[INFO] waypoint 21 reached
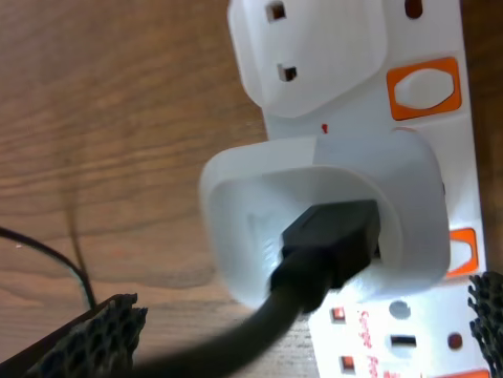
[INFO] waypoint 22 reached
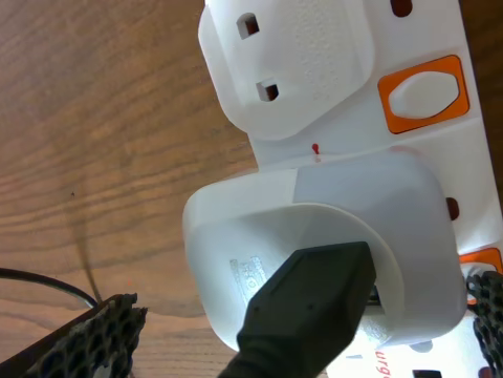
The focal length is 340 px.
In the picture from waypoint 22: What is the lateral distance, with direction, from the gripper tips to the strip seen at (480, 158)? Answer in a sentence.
That's 5.0 cm right.
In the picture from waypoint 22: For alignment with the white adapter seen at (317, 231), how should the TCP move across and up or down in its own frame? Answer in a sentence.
Correction is 0.5 cm right and 3.4 cm up.
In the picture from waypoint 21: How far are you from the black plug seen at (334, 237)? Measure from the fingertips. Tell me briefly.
Around 4.7 cm to the black plug seen at (334, 237).
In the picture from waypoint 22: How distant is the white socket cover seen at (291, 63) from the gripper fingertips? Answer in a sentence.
I estimate 6.9 cm.
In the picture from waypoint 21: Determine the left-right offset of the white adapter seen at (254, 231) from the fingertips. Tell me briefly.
For the white adapter seen at (254, 231): 1.0 cm left.
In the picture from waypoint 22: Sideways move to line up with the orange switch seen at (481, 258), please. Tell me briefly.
Approximately 5.5 cm right.
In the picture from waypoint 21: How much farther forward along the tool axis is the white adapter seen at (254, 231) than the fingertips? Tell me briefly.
Close to 0.8 cm.
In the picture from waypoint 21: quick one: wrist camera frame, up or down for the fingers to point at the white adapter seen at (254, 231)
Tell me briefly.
Up, in its own frame.
